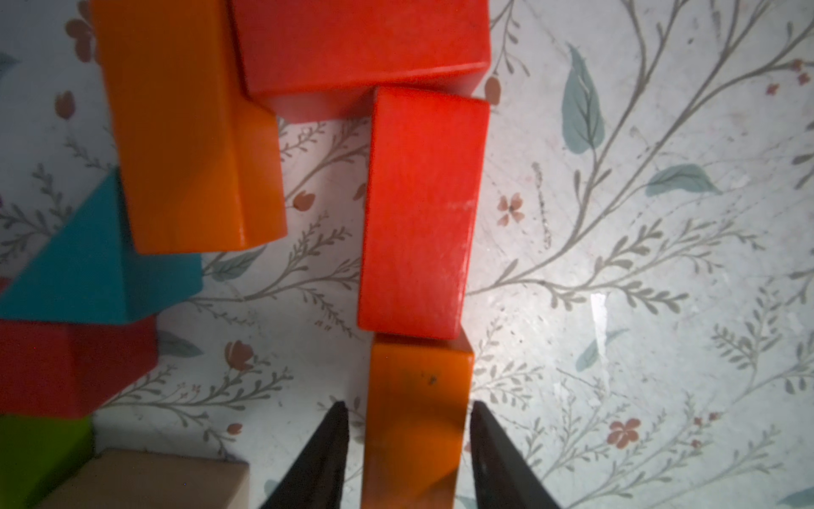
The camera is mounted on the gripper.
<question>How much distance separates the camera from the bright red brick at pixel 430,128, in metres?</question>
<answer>Somewhere near 0.070 metres.</answer>
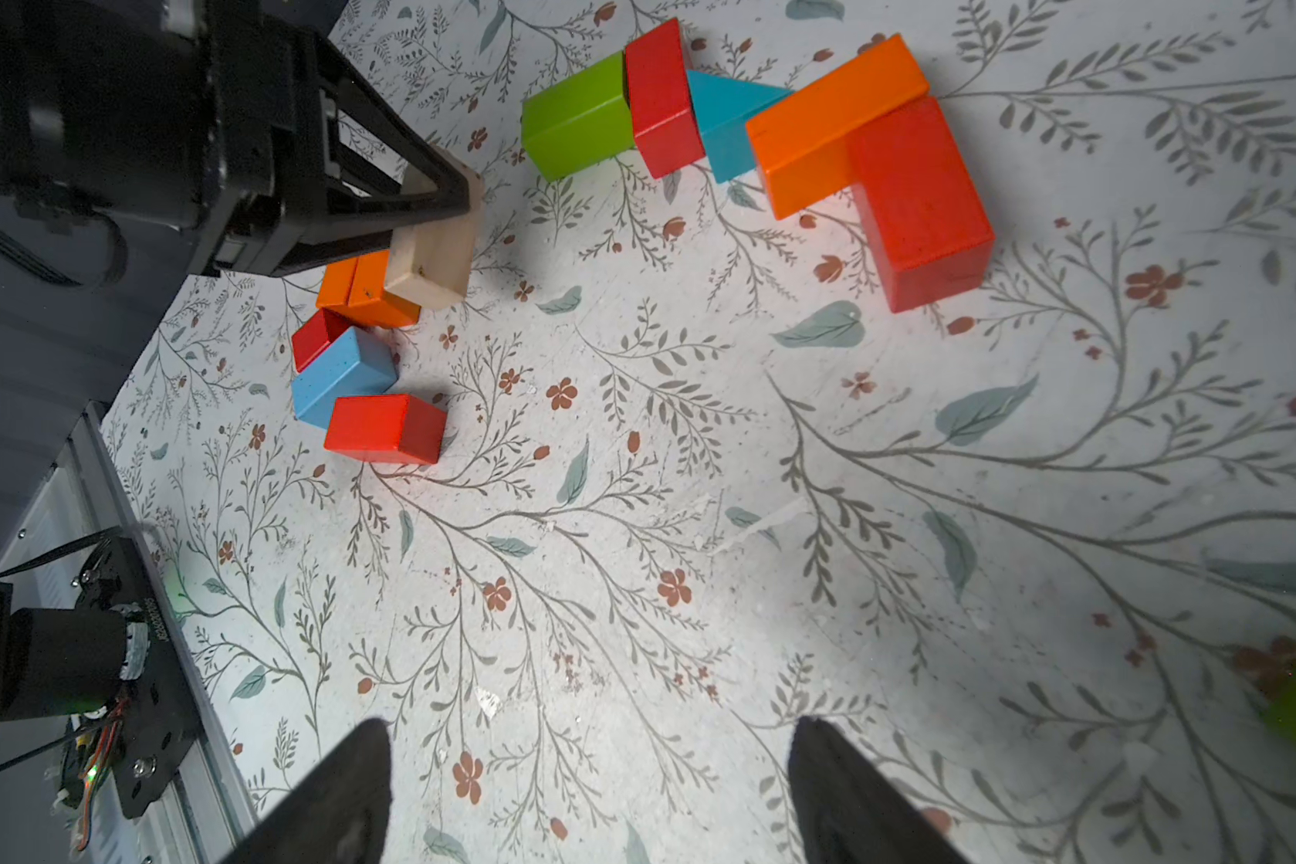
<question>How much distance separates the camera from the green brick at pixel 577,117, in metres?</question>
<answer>Somewhere near 0.264 metres.</answer>
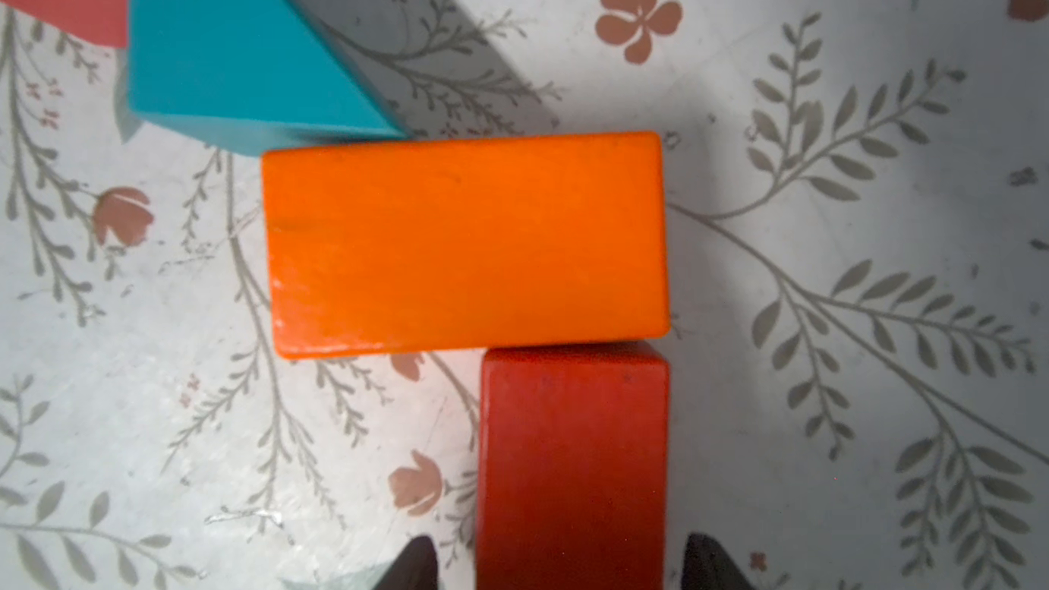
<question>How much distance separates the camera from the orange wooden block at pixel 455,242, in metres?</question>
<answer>Somewhere near 0.077 metres.</answer>
